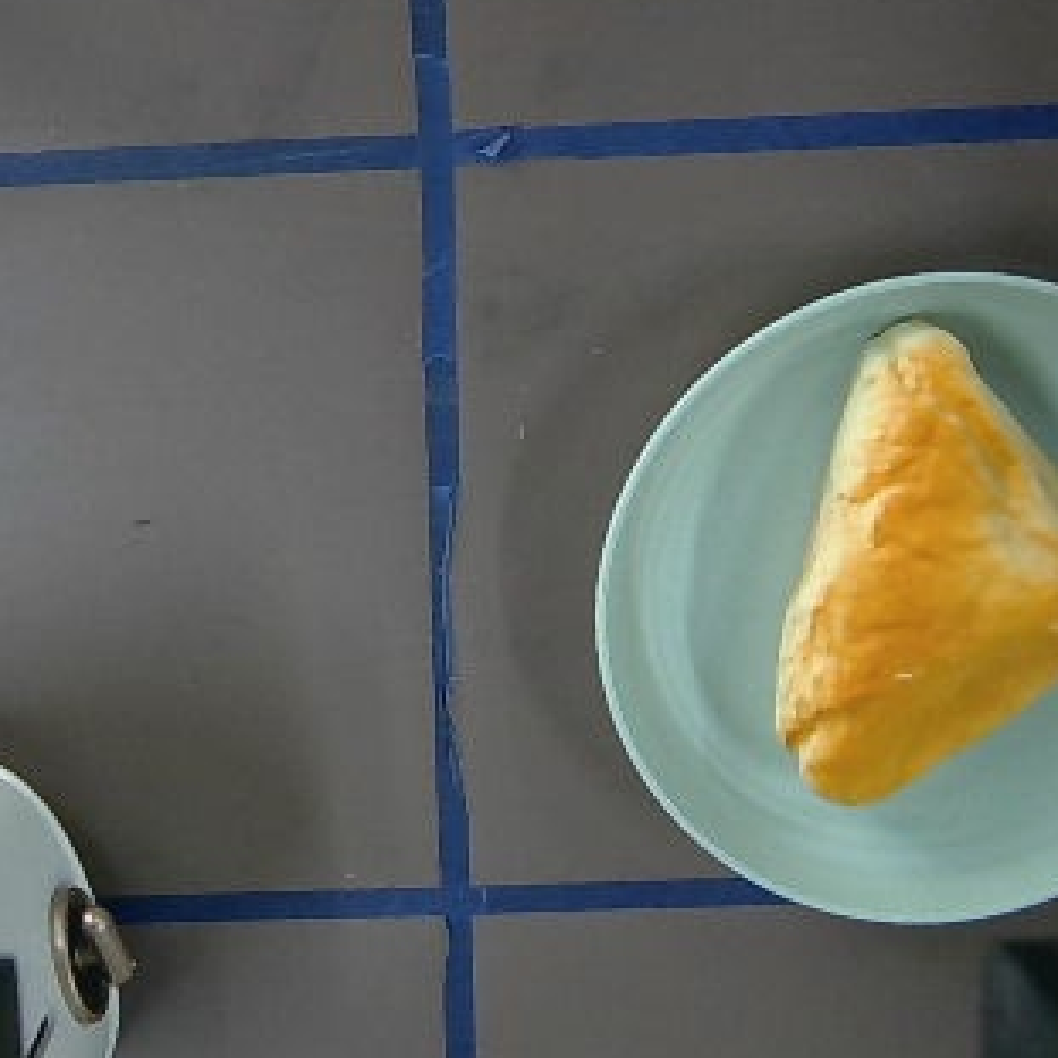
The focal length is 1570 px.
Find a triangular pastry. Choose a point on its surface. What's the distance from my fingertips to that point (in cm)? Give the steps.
Where the fingertips would meet: at (493, 992), depth ≈ 16.0 cm
Triangular pastry: at (954, 597), depth ≈ 42.9 cm
Ahead = object depth − fingertip depth = 42.9 − 16.0 = 26.9 cm
Right of the fingertips ≈ 14.4 cm
Down from the fingertips ≈ -0.7 cm
Total distance = √(ahead² + right² + down²) = √(26.9² + 14.4² + (-0.7)²) = 30.5 cm
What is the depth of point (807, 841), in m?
0.482
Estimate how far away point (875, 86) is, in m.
0.450
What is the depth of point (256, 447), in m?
0.477
